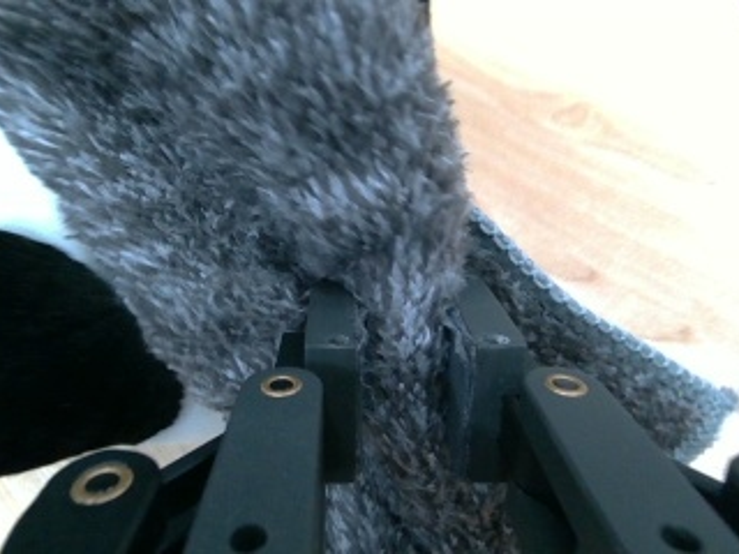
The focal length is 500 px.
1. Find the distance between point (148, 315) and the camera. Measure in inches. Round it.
4 in
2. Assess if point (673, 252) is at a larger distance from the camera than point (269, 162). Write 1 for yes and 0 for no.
1
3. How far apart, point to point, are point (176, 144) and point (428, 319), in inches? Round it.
2 in
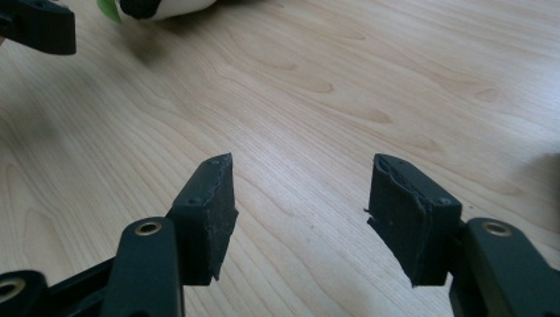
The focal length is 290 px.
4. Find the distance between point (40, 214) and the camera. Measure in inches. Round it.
8 in
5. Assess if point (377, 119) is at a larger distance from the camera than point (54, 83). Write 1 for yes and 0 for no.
0
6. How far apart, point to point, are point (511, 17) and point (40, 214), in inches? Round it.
16 in
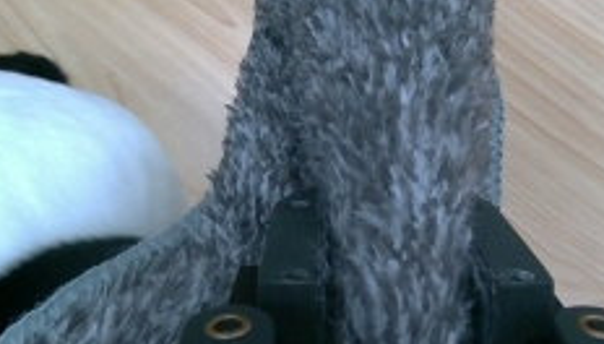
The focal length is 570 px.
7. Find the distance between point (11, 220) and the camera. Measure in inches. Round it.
5 in
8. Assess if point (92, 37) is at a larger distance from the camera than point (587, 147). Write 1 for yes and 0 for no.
1
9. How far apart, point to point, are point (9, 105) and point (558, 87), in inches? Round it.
8 in
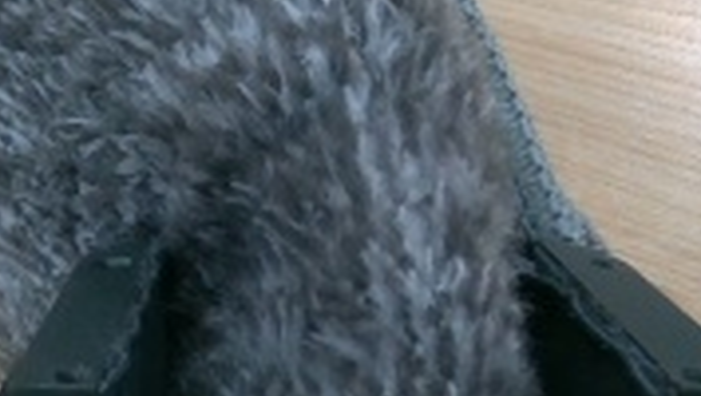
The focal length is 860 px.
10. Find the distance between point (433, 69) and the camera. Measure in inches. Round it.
4 in
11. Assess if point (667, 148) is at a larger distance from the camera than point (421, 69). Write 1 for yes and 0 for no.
1
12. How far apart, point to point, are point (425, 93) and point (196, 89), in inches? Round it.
1 in
